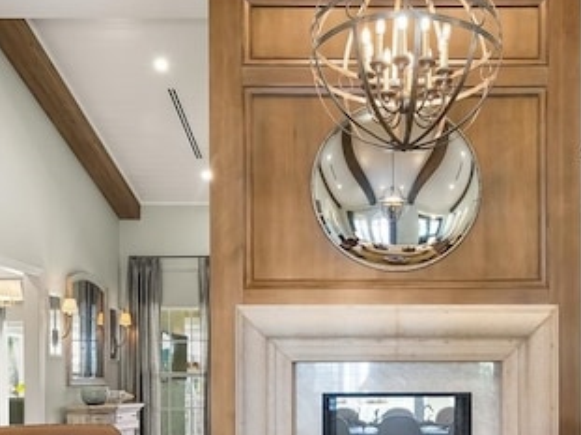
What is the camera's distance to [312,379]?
4540 millimetres

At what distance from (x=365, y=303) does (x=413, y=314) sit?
0.30 metres

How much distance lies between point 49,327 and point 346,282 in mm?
4028

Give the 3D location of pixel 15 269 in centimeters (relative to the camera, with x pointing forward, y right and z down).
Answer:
(716, -231, 47)

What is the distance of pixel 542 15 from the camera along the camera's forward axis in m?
4.70

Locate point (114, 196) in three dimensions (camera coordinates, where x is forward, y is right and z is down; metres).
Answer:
(9.37, -1.94, -0.21)

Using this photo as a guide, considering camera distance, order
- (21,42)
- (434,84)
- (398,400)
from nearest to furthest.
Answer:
(434,84) < (398,400) < (21,42)

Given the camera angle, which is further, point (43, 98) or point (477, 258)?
point (43, 98)

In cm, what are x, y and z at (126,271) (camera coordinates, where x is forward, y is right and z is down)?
(969, -191, 66)

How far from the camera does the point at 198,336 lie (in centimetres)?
945

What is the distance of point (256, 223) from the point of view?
15.5 feet

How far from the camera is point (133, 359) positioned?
9.32m

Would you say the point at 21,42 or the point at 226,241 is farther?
the point at 21,42

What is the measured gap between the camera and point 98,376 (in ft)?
28.6

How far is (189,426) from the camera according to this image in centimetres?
925

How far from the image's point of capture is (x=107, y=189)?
9.20 m

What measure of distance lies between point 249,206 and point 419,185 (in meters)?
1.00

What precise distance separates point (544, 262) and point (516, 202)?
1.28 feet

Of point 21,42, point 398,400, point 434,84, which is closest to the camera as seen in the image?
point 434,84

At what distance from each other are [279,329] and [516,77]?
2.03m

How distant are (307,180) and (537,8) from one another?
5.62ft

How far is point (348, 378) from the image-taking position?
4524mm
